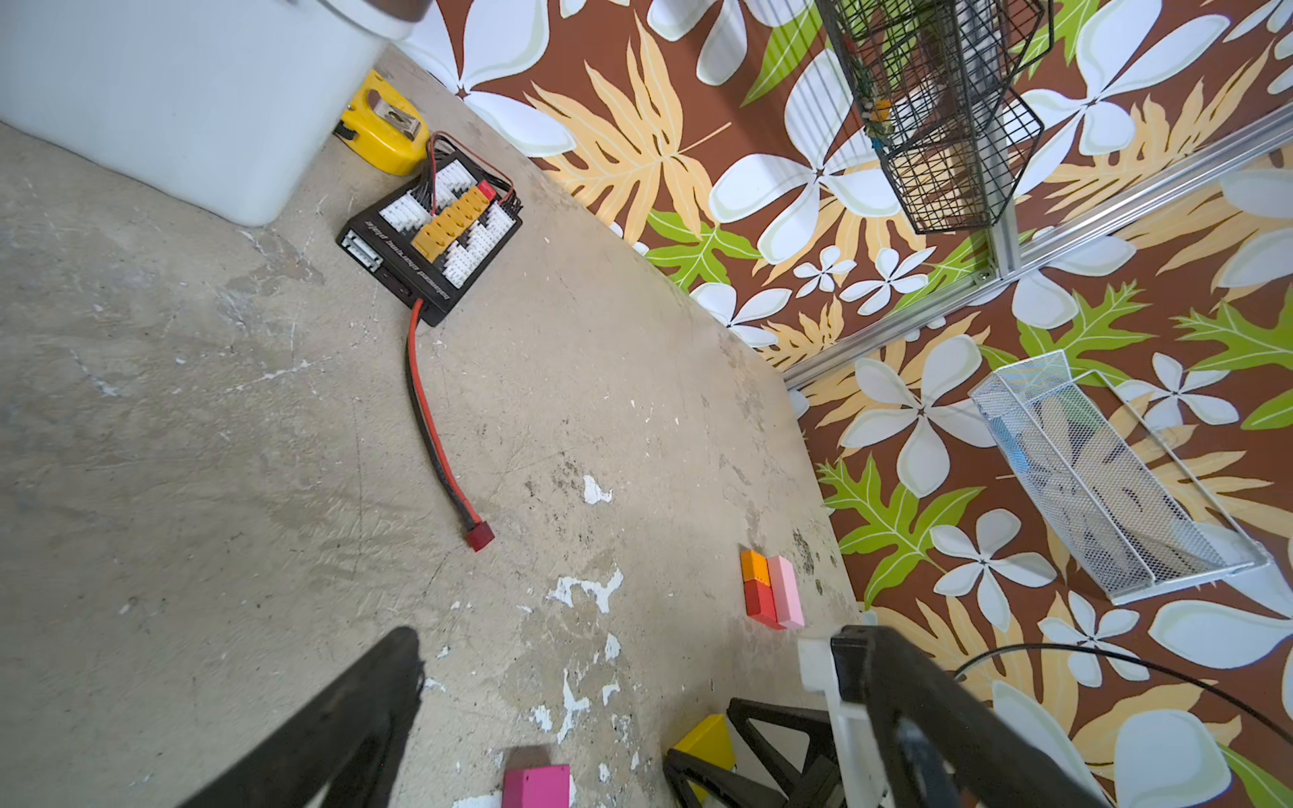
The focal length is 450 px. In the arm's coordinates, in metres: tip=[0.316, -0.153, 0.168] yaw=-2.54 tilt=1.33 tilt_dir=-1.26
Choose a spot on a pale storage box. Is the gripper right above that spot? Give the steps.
Pale storage box: at (175, 104)
Spot straight below the gripper: (323, 743)
Offset right in the picture ~ -0.148 m
Offset up in the picture ~ 0.163 m
Picture right, in the arm's axes = (cos(yaw), sin(yaw)) = (cos(-2.54), sin(-2.54)) = (-0.824, -0.566)
Picture up, in the arm's axes = (-sin(yaw), cos(yaw)) = (0.566, -0.824)
Move = offset right * picture right + offset up * picture up = -0.148 * (-0.824, -0.566) + 0.163 * (0.566, -0.824) = (0.214, -0.051) m
Target = tip + move = (0.316, -0.153) + (0.214, -0.051) = (0.530, -0.204) m
Length of the move = sqrt(0.214**2 + (-0.051)**2) = 0.220 m
Lined up (within 0.02 m)? 0.220 >= 0.02, so no
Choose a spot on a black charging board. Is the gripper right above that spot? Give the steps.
Black charging board: at (429, 238)
Spot straight below the gripper: (323, 743)
Offset right in the picture ~ -0.051 m (measured in the arm's xy plane; from this camera angle, the point appears right of the landing spot)
Offset up in the picture ~ 0.234 m
Picture right, in the arm's axes = (cos(yaw), sin(yaw)) = (cos(-2.54), sin(-2.54)) = (-0.824, -0.566)
Picture up, in the arm's axes = (-sin(yaw), cos(yaw)) = (0.566, -0.824)
Move = offset right * picture right + offset up * picture up = -0.051 * (-0.824, -0.566) + 0.234 * (0.566, -0.824) = (0.174, -0.164) m
Target = tip + move = (0.316, -0.153) + (0.174, -0.164) = (0.490, -0.317) m
Length of the move = sqrt(0.174**2 + (-0.164)**2) = 0.239 m
Lined up (within 0.02 m)? 0.239 >= 0.02, so no
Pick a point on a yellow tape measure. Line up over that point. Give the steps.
Yellow tape measure: at (382, 128)
Spot straight below the gripper: (323, 743)
Offset right in the picture ~ -0.104 m (measured in the arm's xy plane; from this camera angle, the point appears right of the landing spot)
Offset up in the picture ~ 0.291 m
Picture right, in the arm's axes = (cos(yaw), sin(yaw)) = (cos(-2.54), sin(-2.54)) = (-0.824, -0.566)
Picture up, in the arm's axes = (-sin(yaw), cos(yaw)) = (0.566, -0.824)
Move = offset right * picture right + offset up * picture up = -0.104 * (-0.824, -0.566) + 0.291 * (0.566, -0.824) = (0.250, -0.181) m
Target = tip + move = (0.316, -0.153) + (0.250, -0.181) = (0.566, -0.334) m
Length of the move = sqrt(0.250**2 + (-0.181)**2) = 0.309 m
Lined up already (within 0.02 m)? 0.309 >= 0.02, so no
